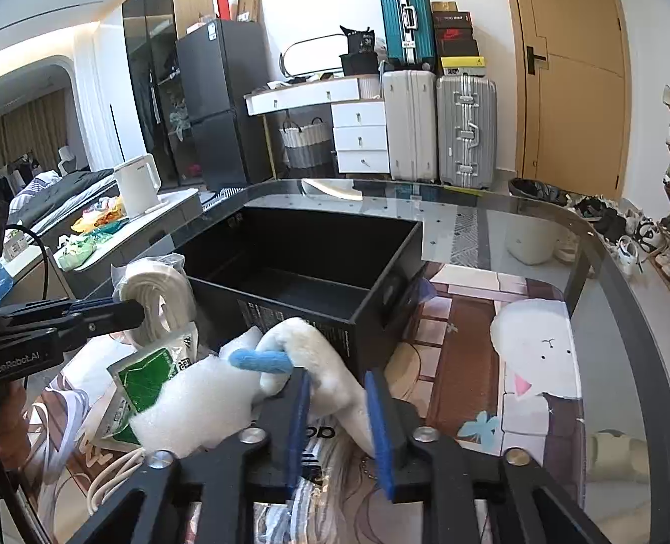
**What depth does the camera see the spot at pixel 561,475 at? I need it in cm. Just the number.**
10.8

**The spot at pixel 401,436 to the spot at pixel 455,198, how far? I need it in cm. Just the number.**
49.8

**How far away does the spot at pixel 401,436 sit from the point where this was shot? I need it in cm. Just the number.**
7.2

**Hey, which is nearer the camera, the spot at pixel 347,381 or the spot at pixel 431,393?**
spot at pixel 347,381

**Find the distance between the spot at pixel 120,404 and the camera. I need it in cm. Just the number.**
17.7

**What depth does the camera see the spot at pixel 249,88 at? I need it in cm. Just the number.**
199.5

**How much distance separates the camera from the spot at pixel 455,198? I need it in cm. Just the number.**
49.8

